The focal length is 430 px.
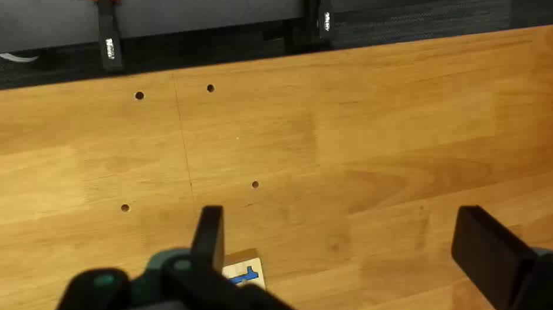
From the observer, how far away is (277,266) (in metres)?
0.582

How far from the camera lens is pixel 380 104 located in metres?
0.587

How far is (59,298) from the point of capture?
0.512 m

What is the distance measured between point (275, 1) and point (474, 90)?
307mm

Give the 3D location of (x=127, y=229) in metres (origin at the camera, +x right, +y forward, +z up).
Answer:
(-0.183, 0.520, -0.092)

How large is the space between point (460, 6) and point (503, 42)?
97.4 centimetres

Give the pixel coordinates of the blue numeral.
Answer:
[246, 276]

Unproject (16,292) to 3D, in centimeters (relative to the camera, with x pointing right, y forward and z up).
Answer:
(-30.9, 49.8, -16.3)

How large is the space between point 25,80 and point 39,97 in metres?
0.802

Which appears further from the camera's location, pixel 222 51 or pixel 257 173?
pixel 222 51

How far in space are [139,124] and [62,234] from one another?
16.0cm

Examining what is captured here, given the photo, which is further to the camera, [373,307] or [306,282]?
[373,307]

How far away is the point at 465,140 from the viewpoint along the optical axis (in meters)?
0.635

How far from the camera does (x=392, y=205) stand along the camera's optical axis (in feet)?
2.031

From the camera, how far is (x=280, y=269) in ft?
1.921

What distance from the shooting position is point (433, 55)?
596 millimetres

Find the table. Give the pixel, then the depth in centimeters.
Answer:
(63, 155), 48.6 centimeters

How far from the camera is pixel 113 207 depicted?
511mm
